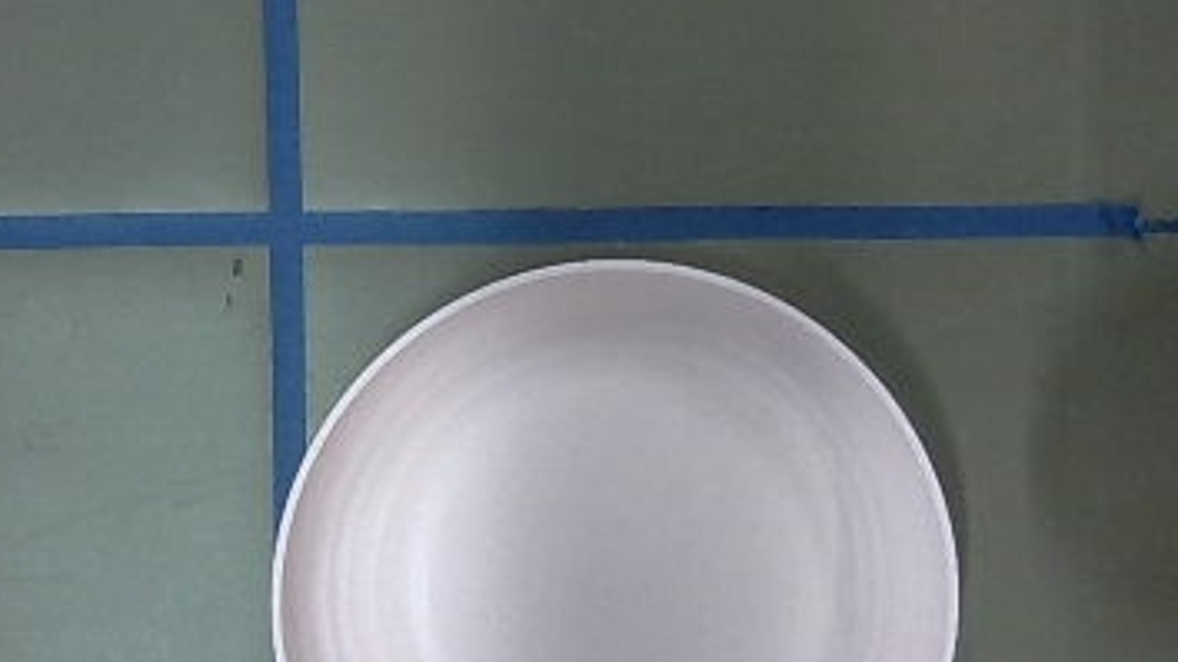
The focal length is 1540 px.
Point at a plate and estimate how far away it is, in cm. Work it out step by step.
Pixel: (617, 593)
Edges: (274, 600), (956, 600)
Apparent size = 956 - 274 = 682 px
True size ~ 20.0 cm
Distance = focal length * true size / apparent size = 1540 * 20.0 / 682 = 45.2 cm
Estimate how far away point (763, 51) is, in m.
0.464
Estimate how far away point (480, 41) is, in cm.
46.1
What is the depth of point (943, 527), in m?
0.449
